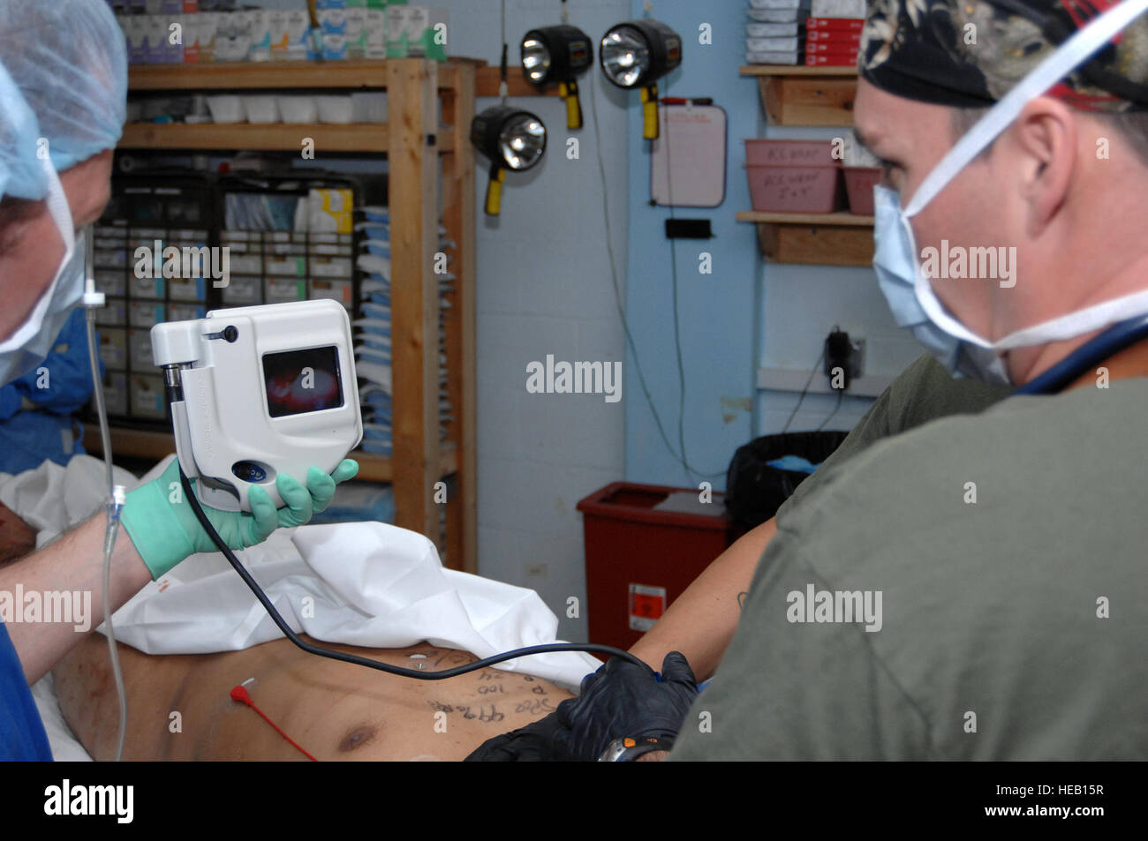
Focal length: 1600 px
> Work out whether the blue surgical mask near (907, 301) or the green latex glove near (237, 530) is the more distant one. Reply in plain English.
The green latex glove is deeper.
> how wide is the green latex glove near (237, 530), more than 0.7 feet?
no
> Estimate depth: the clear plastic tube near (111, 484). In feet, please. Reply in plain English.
Around 4.4 feet.
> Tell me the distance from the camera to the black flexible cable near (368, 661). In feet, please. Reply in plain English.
The black flexible cable near (368, 661) sits about 4.1 feet away.
